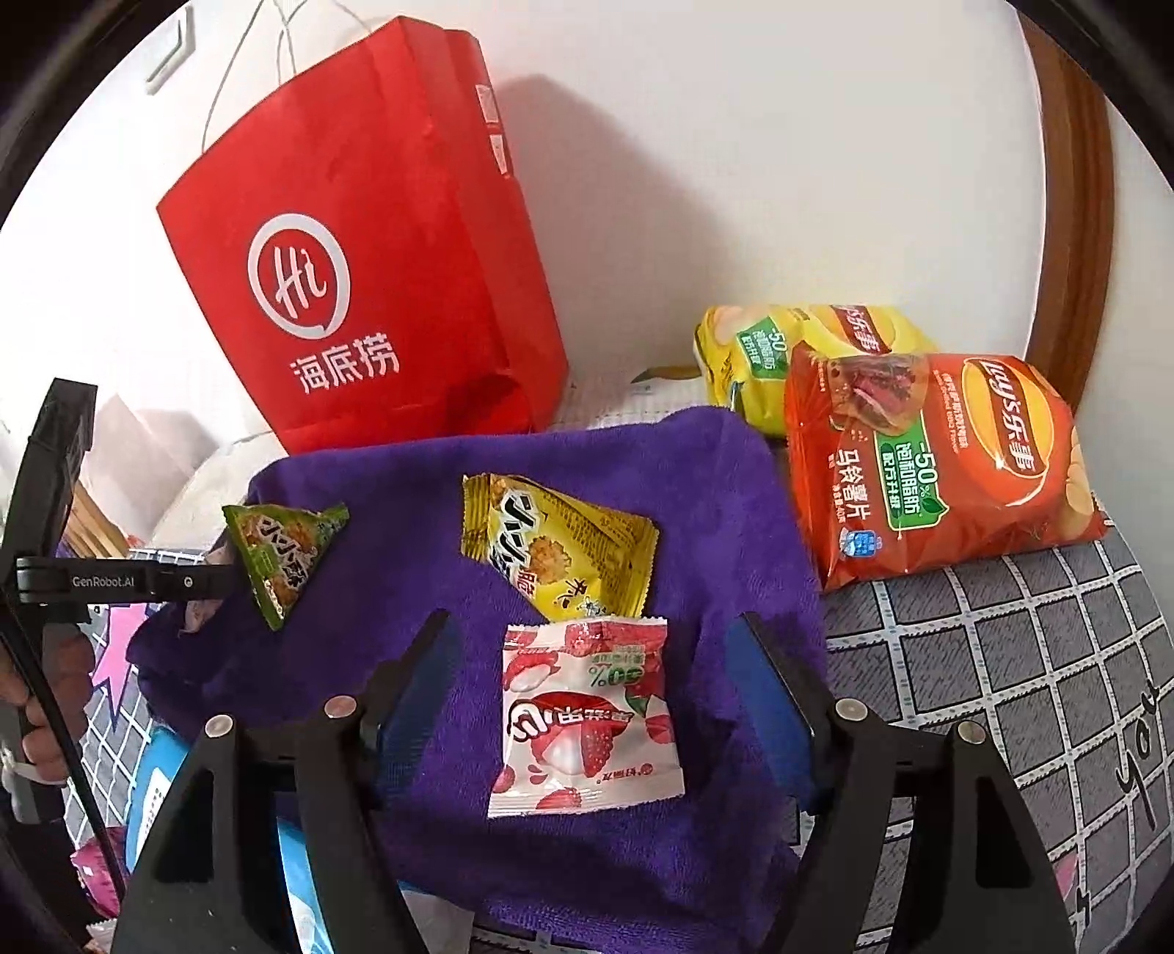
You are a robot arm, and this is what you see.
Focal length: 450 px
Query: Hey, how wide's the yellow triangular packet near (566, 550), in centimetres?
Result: 4.4 centimetres.
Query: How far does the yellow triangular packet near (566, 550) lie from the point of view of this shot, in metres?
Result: 0.164 metres.
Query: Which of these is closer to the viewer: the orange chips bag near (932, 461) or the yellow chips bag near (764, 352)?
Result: The orange chips bag.
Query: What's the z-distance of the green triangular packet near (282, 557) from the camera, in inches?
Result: 8.3 inches.
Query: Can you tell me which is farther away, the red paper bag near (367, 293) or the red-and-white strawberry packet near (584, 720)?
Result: The red paper bag.
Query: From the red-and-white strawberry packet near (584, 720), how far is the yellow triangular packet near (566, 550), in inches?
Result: 2.4 inches.
